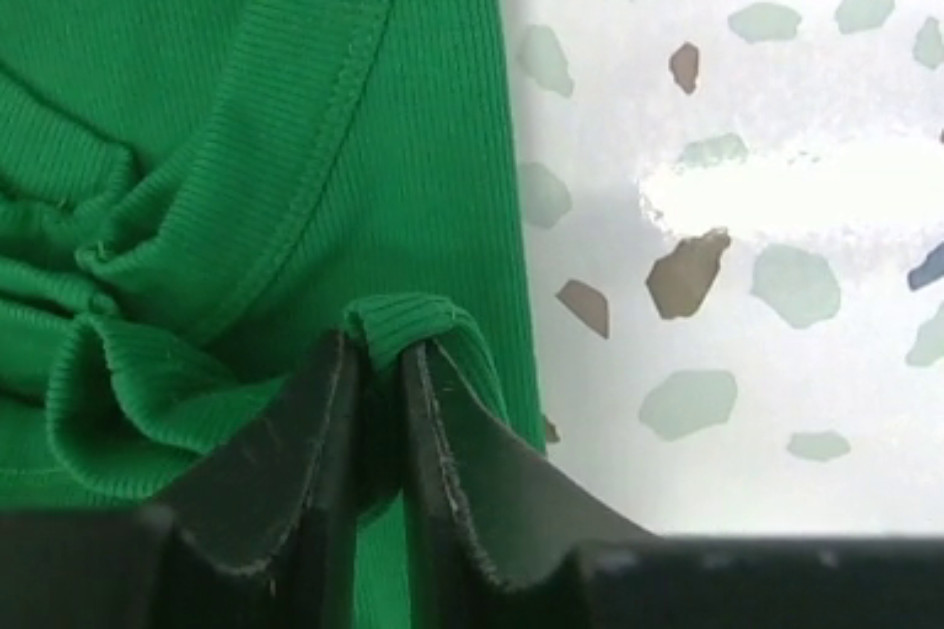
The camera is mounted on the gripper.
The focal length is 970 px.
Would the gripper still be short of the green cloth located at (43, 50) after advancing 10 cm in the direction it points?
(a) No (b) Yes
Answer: a
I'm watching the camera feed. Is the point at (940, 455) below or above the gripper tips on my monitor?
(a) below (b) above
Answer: a
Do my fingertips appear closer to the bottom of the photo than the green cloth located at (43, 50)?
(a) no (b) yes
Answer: b
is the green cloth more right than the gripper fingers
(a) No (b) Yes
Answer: a
